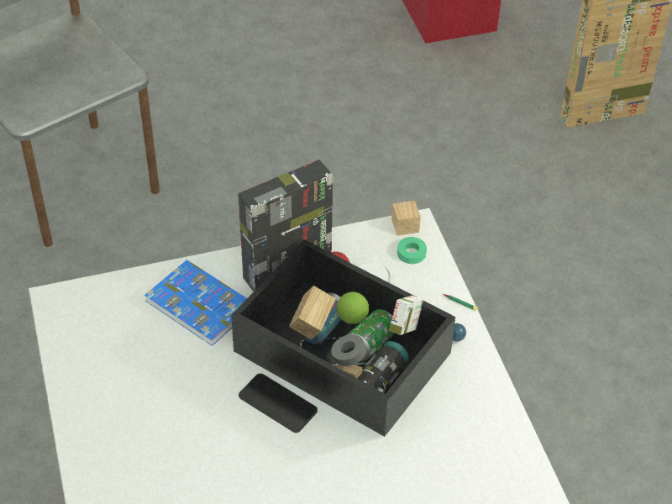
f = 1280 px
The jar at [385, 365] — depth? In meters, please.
2.6
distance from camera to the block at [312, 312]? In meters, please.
2.6
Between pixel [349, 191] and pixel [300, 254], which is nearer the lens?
pixel [300, 254]
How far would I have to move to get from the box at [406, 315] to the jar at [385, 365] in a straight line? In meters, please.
0.1
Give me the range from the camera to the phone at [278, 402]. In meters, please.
2.6
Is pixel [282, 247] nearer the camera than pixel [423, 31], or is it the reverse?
pixel [282, 247]
